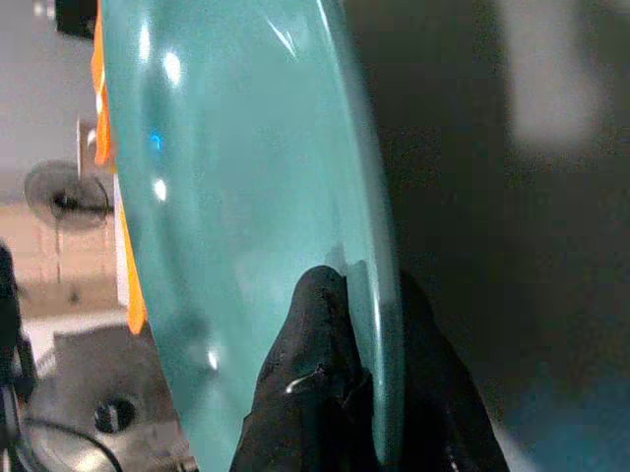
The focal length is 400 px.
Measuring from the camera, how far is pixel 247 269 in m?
0.158

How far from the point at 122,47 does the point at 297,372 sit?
171mm

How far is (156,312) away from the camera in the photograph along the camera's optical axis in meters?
0.202

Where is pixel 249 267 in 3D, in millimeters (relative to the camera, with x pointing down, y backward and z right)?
(14, -156, -26)

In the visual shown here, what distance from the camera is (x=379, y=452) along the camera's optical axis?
0.061 meters

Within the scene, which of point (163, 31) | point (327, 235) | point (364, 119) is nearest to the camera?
point (364, 119)

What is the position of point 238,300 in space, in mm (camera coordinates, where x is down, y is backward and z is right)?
(29, -170, -33)

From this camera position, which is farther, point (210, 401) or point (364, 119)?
point (210, 401)

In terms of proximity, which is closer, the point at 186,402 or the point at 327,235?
the point at 327,235

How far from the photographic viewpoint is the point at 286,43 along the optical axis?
98mm

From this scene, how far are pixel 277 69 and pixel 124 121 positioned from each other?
0.396 ft

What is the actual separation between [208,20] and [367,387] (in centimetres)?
12.6

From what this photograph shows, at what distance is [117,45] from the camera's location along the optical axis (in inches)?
6.77

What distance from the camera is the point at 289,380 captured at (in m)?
0.061

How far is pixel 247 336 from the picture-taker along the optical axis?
0.167 m

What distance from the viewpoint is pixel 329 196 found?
0.101 metres

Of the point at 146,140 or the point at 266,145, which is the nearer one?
the point at 266,145

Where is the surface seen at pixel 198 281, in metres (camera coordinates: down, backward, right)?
(0.025, -0.201, -0.059)

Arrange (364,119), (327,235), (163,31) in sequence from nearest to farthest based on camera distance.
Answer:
1. (364,119)
2. (327,235)
3. (163,31)

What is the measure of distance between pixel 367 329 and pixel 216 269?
0.137 meters

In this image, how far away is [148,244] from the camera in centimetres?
21.2

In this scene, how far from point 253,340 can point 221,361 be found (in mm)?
36
